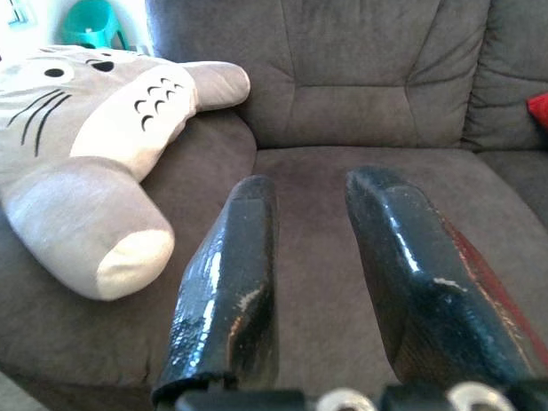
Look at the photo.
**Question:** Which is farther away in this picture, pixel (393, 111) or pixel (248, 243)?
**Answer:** pixel (393, 111)

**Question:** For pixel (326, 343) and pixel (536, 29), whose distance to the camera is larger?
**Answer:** pixel (536, 29)

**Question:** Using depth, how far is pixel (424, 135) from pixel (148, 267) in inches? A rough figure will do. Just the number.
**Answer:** 26

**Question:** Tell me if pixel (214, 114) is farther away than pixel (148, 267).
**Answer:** yes

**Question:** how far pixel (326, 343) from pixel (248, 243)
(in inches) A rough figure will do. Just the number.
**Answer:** 15

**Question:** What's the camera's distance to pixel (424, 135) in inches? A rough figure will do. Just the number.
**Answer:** 29

